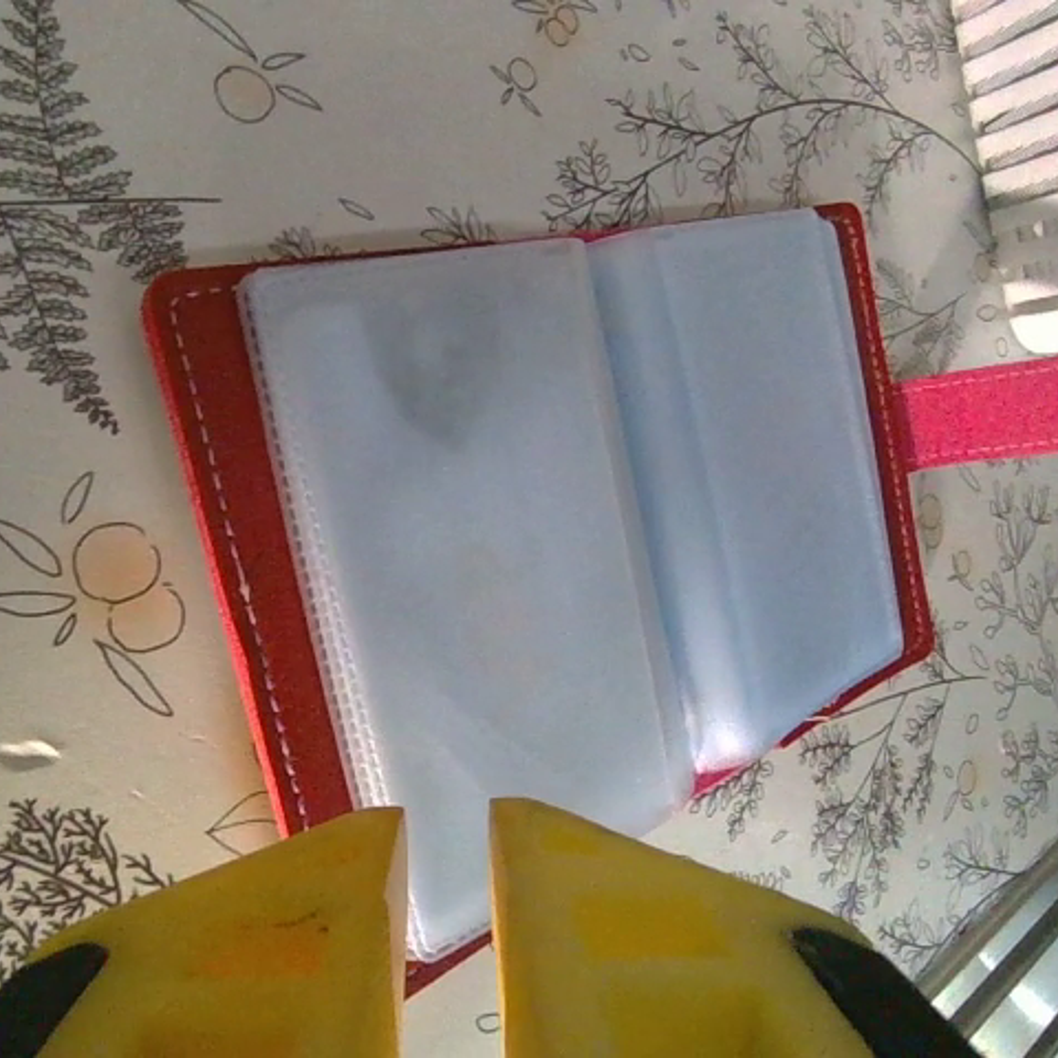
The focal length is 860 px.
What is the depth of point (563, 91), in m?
0.15
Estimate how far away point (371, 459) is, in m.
0.12
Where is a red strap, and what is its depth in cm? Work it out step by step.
Location: (990, 413)
Opposite edges: (1012, 363), (1025, 455)
Apparent span = sqrt((1025 - 1012)^2 + (455 - 363)^2) = 93 px
Real span ≈ 2.1 cm
Distance from the camera = focal length * real span / apparent span = 860 * 2.1 / 93 = 19.4 cm
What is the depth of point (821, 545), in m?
0.17
